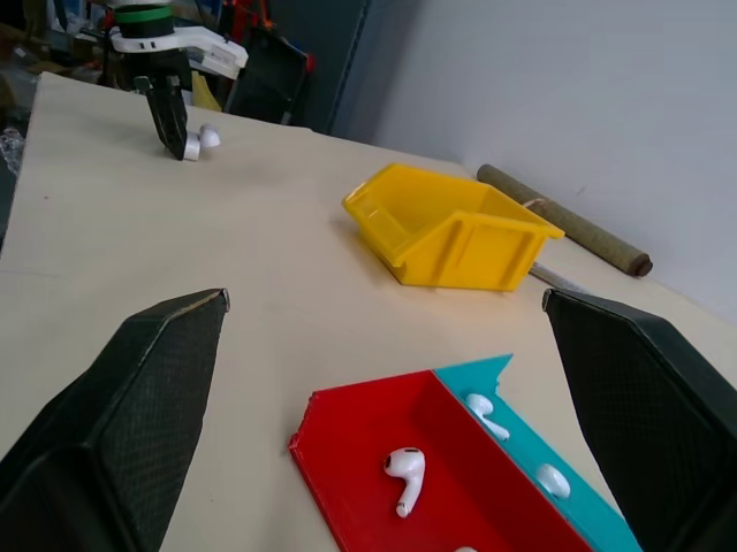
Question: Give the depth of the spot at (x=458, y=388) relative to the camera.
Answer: 10.3 in

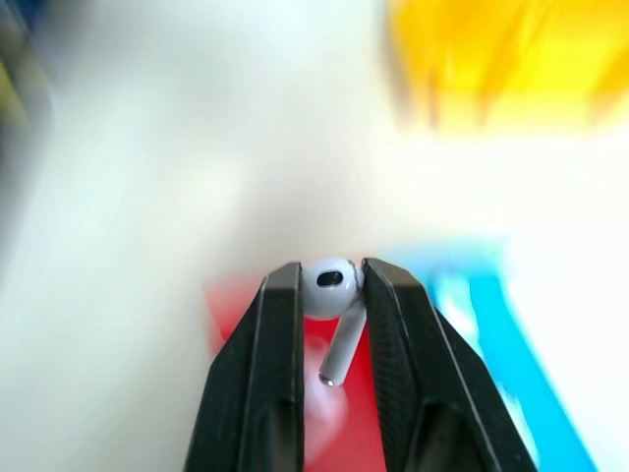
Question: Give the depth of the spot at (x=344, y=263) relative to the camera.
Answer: 3.8 in

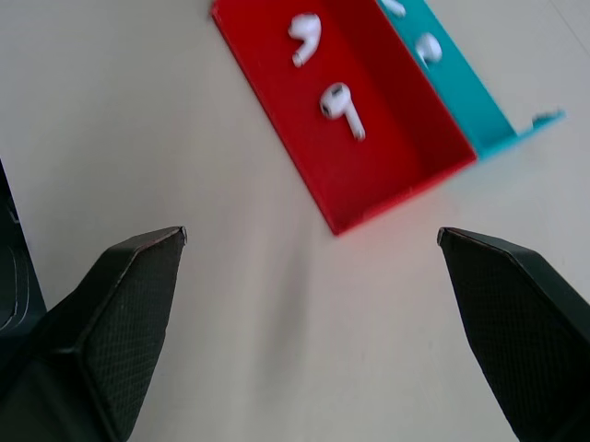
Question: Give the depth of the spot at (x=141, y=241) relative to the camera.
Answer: 3.3 in

